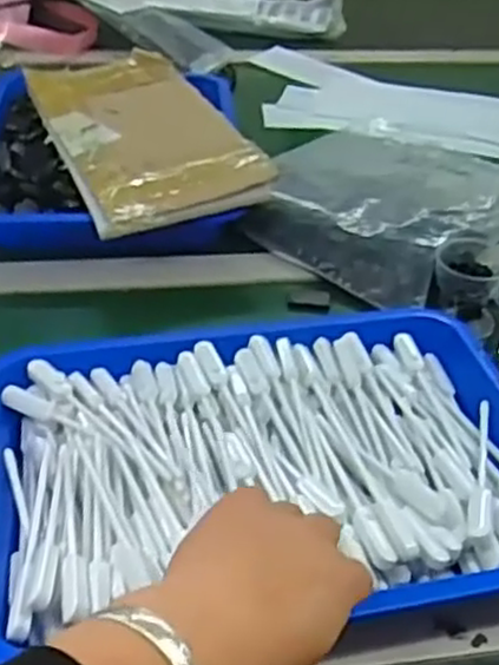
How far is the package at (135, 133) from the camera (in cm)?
80.8
